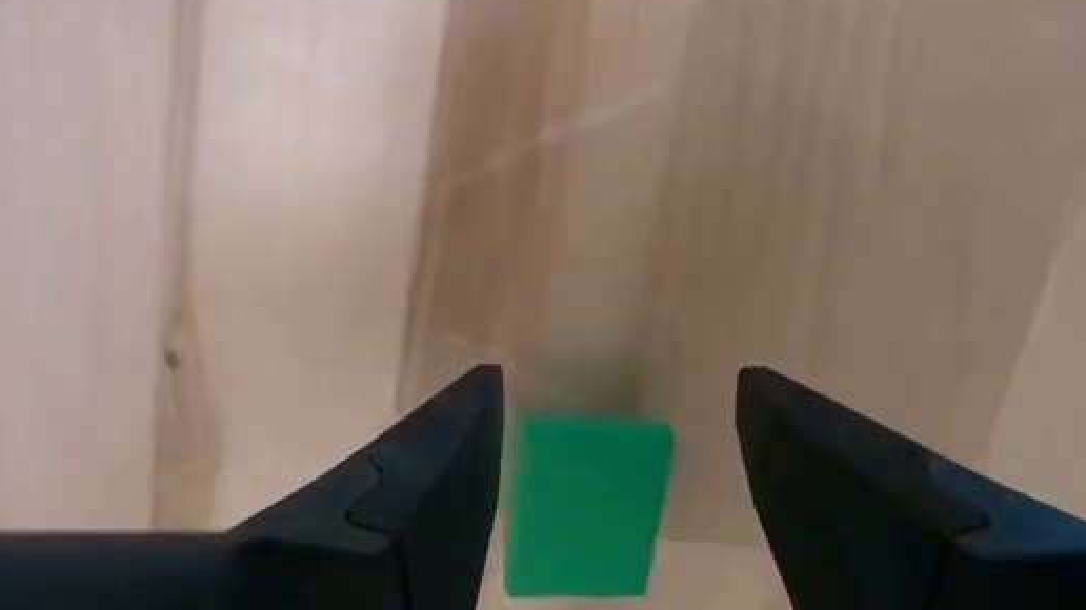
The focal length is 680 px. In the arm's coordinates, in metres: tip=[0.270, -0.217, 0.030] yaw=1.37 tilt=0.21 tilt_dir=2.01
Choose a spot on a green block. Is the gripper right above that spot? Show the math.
Green block: pixel (590, 459)
Going straight down, the gripper lands at: (578, 344)
Error right in the image ≈ 0.000 m
Error up in the image ≈ -0.019 m
Image right, in the arm's axes = (cos(yaw), sin(yaw)) = (cos(1.37), sin(1.37)) = (0.199, 0.980)
Image up, in the arm's axes = (-sin(yaw), cos(yaw)) = (-0.980, 0.199)
Move = error right * image right + error up * image up = 0.000 * (0.199, 0.980) + (-0.019) * (-0.980, 0.199) = (0.019, -0.004) m
New position = tip + move = (0.270, -0.217) + (0.019, -0.004) = (0.289, -0.221) m
Length of the move = sqrt(0.019^2 + (-0.004)^2) = 0.019 m
Lined up (within 0.02 m)? 0.019 < 0.02, so yes
